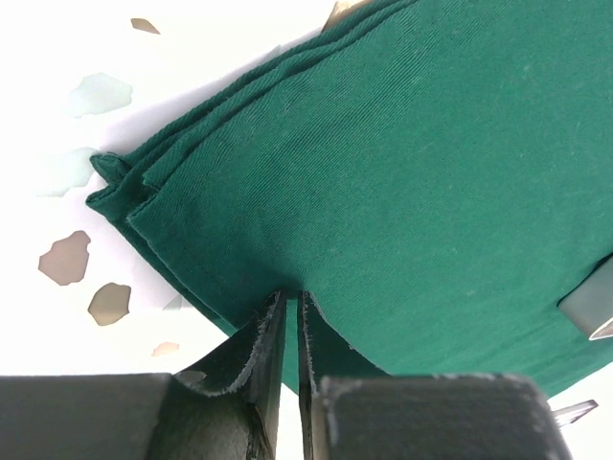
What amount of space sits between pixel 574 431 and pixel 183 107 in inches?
41.36

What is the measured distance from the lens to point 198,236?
11.1 cm

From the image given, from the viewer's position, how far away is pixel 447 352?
250 mm

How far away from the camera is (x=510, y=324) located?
26.1 centimetres

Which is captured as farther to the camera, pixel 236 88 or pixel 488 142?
pixel 488 142

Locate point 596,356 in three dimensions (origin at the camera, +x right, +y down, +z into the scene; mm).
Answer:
(336, 147, 438)

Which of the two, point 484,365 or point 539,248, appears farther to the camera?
point 484,365

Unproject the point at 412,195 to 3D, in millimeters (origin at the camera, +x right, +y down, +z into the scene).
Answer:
(37, -14, 138)

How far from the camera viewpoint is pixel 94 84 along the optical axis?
7.7cm

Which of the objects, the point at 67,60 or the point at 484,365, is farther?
the point at 484,365

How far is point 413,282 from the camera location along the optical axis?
7.08 inches

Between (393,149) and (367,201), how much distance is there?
0.067 ft

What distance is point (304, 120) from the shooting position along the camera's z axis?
10.0 cm

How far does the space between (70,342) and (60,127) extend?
7.7cm

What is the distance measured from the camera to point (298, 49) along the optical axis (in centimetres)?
8.9

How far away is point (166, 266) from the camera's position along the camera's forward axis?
113mm

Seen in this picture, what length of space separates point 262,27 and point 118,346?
11.5 centimetres

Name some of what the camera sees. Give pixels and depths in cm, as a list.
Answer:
- drape (402, 172): 12.8 cm
